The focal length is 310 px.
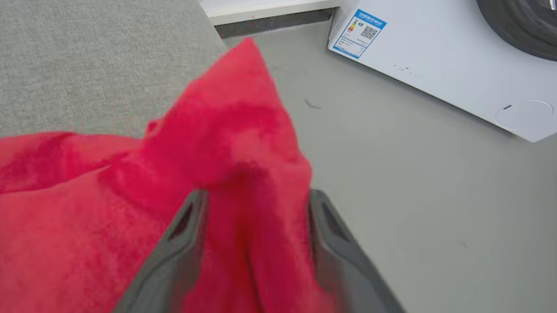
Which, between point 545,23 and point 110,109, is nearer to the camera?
point 110,109

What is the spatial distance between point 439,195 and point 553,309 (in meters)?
0.323

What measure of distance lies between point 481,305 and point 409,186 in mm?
259

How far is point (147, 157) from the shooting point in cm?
11.8

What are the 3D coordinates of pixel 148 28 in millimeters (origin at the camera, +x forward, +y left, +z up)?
(201, 86, 85)

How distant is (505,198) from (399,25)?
1.507 feet

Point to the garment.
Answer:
(8,240)

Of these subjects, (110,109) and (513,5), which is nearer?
(110,109)

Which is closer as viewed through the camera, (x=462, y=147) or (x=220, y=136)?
(x=220, y=136)

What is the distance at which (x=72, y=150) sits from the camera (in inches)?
5.00

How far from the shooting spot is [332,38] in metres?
0.746

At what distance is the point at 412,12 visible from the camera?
64.3 cm

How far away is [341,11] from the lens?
74.9 cm

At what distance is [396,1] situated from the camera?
635mm

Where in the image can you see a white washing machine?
(480, 20)

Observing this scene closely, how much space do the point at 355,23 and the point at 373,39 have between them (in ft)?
0.178

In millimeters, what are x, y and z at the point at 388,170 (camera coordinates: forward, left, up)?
(670, -231, -31)

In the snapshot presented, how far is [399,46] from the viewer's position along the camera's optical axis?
0.711 metres

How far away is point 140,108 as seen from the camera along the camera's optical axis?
16.7cm
